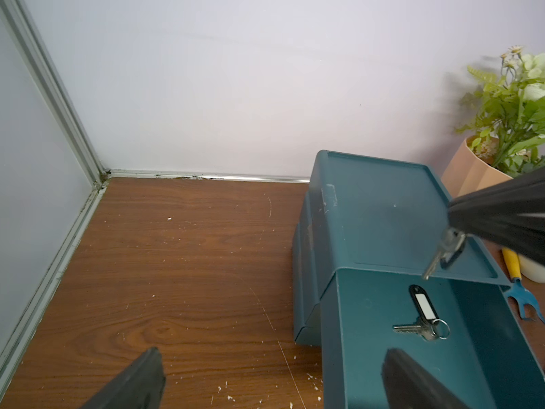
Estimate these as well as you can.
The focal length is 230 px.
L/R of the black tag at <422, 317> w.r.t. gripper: right
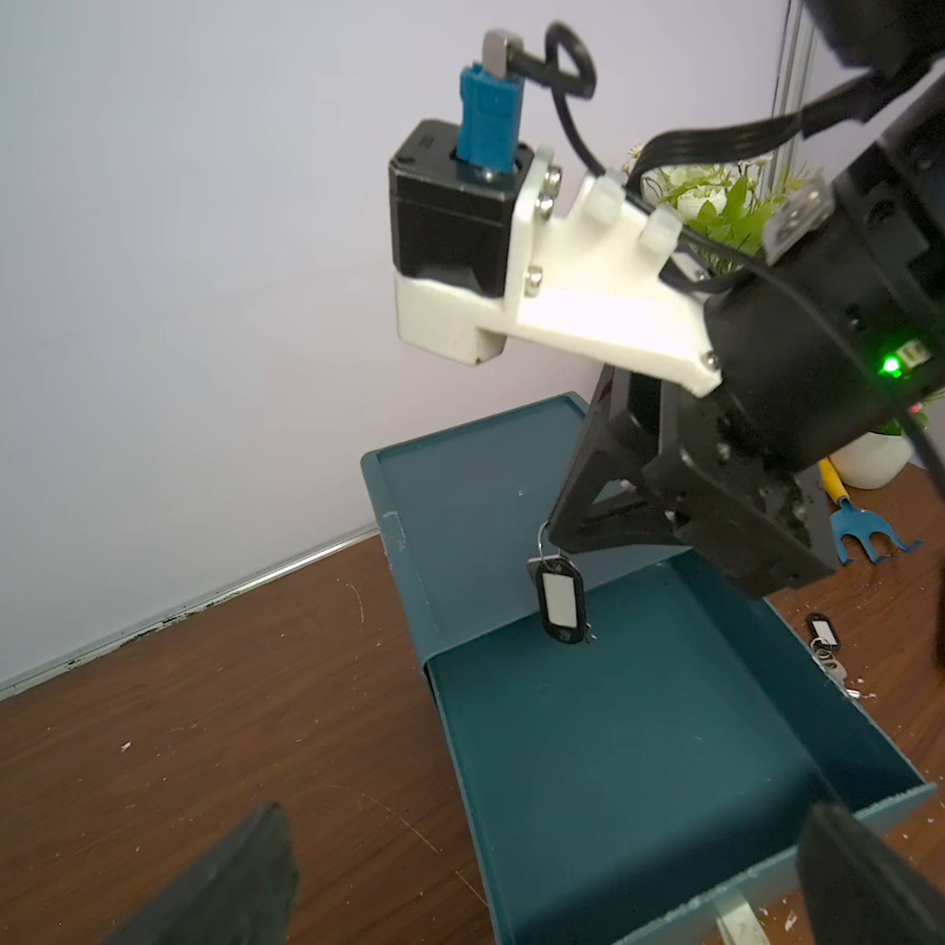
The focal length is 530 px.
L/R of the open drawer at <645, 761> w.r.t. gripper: right
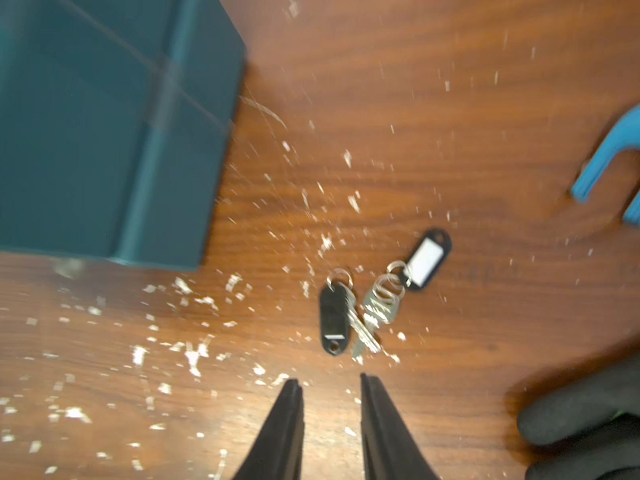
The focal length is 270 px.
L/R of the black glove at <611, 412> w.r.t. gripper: right
